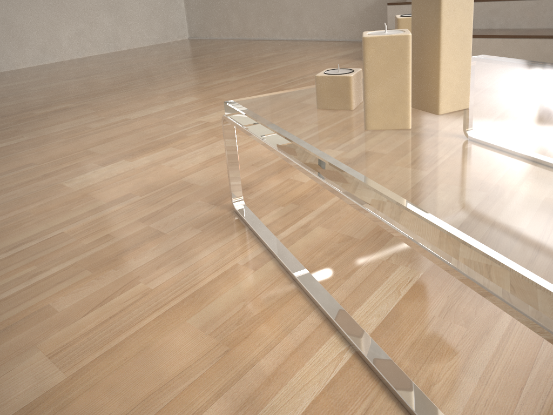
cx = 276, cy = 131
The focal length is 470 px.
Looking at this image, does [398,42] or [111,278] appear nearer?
[398,42]

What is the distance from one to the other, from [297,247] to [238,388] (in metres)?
0.32

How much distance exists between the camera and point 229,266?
0.83 m

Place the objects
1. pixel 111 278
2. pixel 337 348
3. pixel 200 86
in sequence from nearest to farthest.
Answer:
pixel 337 348, pixel 111 278, pixel 200 86

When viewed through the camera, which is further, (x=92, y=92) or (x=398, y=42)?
(x=92, y=92)

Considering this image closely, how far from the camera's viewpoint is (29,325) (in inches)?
28.5

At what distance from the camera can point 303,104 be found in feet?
2.87

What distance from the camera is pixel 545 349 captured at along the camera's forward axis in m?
0.60

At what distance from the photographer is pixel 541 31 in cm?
220

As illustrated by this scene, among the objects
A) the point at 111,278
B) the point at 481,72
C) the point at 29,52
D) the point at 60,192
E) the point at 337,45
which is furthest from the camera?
the point at 29,52

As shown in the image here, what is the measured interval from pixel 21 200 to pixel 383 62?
38.9 inches

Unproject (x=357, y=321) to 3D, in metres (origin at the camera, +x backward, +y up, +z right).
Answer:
(-0.67, -0.27, 0.12)

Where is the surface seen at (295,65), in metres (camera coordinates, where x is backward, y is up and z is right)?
(-2.77, 0.39, 0.11)

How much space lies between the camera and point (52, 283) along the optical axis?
0.82 meters

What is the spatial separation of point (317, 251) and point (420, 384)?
1.05ft

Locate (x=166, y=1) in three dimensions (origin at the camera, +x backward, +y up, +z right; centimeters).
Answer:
(-456, 125, -107)

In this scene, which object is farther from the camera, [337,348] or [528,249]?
[337,348]

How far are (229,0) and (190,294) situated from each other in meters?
3.84

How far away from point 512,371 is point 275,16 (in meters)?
3.68

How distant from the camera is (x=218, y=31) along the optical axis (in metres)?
4.51

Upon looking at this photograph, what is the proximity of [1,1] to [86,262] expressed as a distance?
131 inches

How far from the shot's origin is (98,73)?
10.2 feet

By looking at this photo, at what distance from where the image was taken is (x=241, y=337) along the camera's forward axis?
66cm
